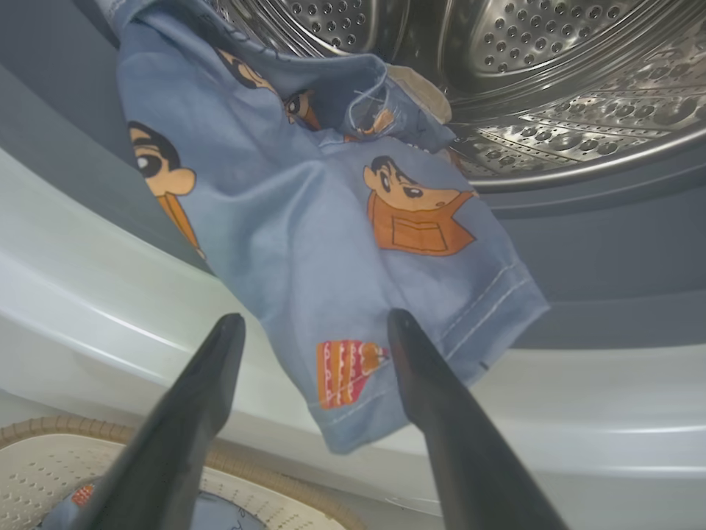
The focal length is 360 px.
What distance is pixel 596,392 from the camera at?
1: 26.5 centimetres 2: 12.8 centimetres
2
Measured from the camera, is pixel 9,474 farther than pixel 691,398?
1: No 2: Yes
2
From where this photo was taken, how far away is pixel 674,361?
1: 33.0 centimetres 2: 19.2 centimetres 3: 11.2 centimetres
3
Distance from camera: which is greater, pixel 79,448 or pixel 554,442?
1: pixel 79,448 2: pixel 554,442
1
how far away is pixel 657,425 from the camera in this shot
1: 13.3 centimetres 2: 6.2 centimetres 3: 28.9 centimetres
1
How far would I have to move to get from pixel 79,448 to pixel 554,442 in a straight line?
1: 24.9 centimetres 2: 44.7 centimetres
1
